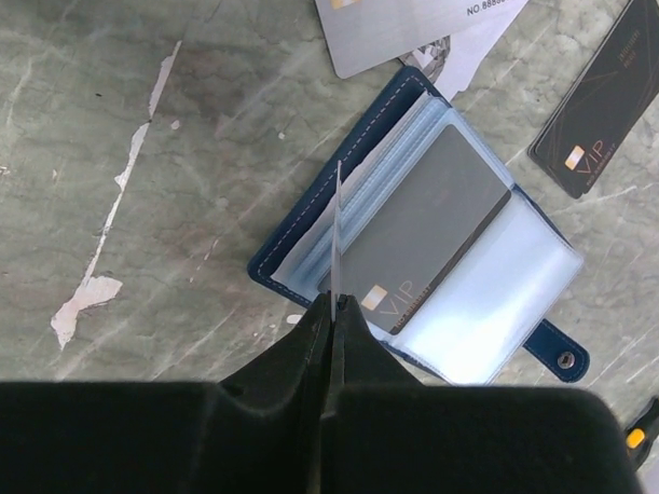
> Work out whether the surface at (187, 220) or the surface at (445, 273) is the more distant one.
the surface at (445, 273)
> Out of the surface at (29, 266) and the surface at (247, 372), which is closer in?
the surface at (247, 372)
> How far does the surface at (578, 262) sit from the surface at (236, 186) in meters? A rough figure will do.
0.18 meters
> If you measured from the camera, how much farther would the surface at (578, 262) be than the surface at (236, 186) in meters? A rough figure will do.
0.07 meters
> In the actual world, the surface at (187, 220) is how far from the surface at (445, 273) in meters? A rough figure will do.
0.11 meters
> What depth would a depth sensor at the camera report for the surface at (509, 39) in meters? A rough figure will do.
0.19 meters
